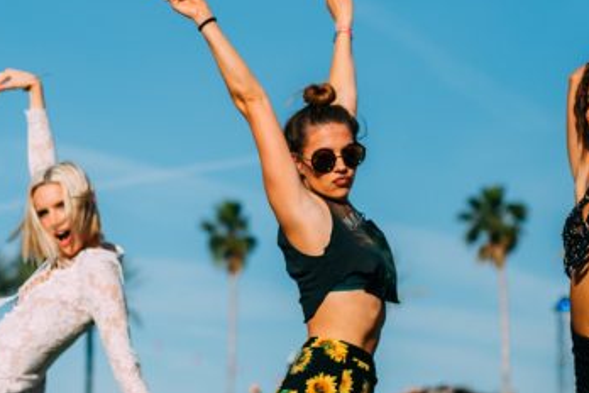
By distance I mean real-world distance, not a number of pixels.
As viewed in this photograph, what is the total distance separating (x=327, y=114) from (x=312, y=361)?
0.98 m

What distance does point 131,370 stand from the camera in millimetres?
5162

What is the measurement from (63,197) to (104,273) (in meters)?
0.36

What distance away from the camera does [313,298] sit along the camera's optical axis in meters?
4.88

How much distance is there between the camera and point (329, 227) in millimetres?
4850

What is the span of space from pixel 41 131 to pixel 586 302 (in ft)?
8.59

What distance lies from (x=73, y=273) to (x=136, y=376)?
0.55m

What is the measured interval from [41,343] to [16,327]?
0.13 metres

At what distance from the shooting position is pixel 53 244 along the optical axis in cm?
551

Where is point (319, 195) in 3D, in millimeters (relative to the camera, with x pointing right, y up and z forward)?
(91, 3, 5139)

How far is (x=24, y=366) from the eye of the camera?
5405 mm

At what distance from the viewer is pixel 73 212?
548 cm

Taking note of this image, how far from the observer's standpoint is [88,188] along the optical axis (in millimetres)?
5571

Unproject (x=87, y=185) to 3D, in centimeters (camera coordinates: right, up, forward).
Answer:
(-85, 5, 556)

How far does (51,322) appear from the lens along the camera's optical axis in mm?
5394

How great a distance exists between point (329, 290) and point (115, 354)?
94 centimetres

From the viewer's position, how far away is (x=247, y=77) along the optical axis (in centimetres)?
486

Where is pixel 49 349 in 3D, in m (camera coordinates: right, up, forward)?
(-0.99, -0.62, 5.44)
